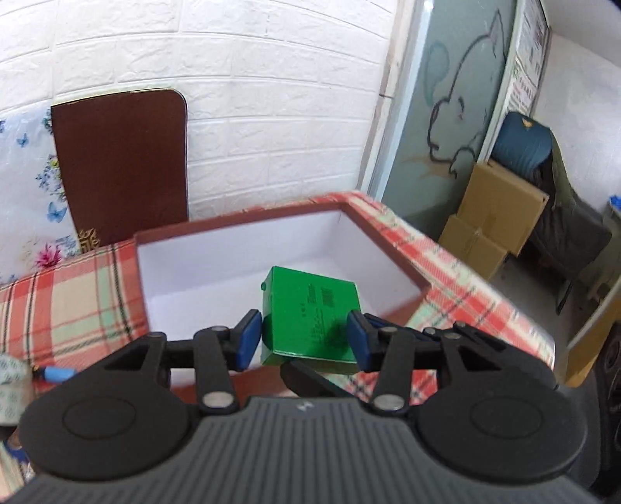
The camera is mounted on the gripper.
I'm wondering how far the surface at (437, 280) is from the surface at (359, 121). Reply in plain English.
The Euclidean distance from the surface at (359, 121) to the surface at (437, 280) measures 416 mm.
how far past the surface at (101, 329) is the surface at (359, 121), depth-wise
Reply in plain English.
The distance from the camera to the surface at (359, 121) minus the distance to the surface at (101, 329) comes out to 361 mm.
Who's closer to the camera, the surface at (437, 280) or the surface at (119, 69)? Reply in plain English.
When the surface at (437, 280) and the surface at (119, 69) are compared by distance to the camera, the closer is the surface at (119, 69).
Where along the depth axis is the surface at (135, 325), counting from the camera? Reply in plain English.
The surface at (135, 325) appears at a camera distance of 298 mm.
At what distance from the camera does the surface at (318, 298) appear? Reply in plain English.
As far as I can tell, the surface at (318, 298) is 150 mm from the camera.
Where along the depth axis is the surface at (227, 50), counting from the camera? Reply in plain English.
Along the camera's viewing axis, the surface at (227, 50) is 370 mm out.
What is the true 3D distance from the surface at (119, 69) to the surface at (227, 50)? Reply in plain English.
In the real scene, the surface at (119, 69) and the surface at (227, 50) are separated by 172 mm, point to point.
